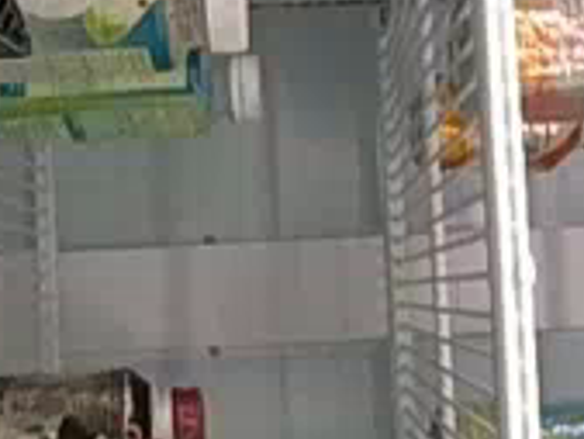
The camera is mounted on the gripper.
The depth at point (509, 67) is 0.287 m.
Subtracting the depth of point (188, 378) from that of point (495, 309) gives -0.339 m.
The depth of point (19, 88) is 0.453 m.
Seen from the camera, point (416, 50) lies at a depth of 0.478 m.
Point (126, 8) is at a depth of 0.324 m.
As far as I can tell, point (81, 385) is 0.433 m from the camera.
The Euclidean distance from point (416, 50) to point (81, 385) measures 0.289 m.
